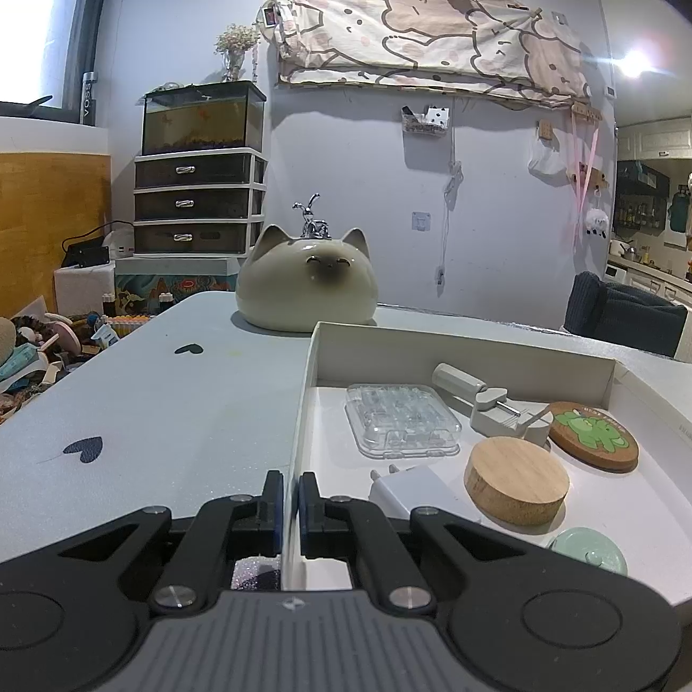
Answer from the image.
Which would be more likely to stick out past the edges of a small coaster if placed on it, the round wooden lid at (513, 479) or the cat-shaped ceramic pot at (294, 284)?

the cat-shaped ceramic pot

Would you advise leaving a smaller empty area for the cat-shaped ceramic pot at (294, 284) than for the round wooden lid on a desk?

no

